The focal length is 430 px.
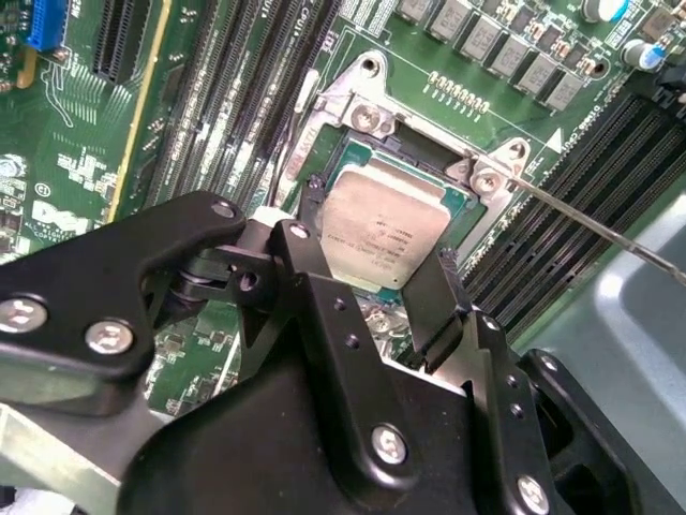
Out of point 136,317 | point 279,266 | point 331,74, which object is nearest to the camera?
point 136,317

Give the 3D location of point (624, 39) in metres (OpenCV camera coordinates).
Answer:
(0.083, -0.063, 0.123)

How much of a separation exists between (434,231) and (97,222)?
122 millimetres

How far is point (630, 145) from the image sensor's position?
137 mm

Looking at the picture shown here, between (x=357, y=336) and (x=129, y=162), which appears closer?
(x=357, y=336)

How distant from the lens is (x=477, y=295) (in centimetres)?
17.2

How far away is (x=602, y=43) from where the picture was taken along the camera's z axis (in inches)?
4.86

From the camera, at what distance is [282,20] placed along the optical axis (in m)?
0.118

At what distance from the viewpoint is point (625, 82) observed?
0.423ft

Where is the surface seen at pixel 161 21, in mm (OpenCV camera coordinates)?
(-39, -50, 91)

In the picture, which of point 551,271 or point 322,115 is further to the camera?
point 551,271

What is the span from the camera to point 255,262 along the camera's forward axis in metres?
0.105

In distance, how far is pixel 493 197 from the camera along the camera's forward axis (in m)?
0.148

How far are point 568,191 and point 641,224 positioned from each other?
3.5 centimetres

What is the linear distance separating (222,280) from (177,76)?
0.198 feet

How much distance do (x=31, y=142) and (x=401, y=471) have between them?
0.496 ft

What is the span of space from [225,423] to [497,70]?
117 mm

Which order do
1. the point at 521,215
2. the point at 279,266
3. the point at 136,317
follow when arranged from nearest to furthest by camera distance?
1. the point at 136,317
2. the point at 279,266
3. the point at 521,215

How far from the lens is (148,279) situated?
3.18 inches

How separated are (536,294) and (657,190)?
55mm

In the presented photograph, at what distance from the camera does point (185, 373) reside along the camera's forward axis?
7.80 inches

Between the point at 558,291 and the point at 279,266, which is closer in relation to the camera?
the point at 279,266

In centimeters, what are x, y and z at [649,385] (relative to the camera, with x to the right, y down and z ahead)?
(10.0, 4.3, 13.7)
